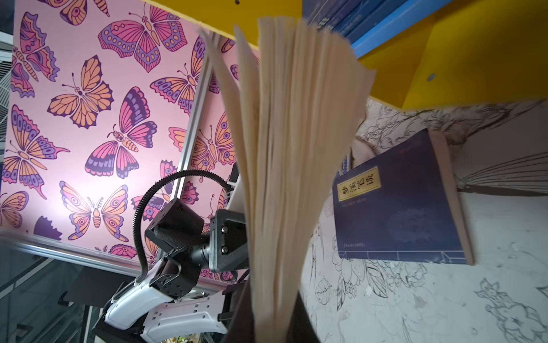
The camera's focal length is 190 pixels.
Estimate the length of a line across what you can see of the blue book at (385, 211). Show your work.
True span ≈ 18.0 cm
Edge pixels: (335, 223), (457, 194)
Span in pixels = √((457 - 335)² + (223 - 194)²) = 125 px
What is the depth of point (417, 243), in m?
0.21
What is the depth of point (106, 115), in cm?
61.8
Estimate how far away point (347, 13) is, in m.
0.16
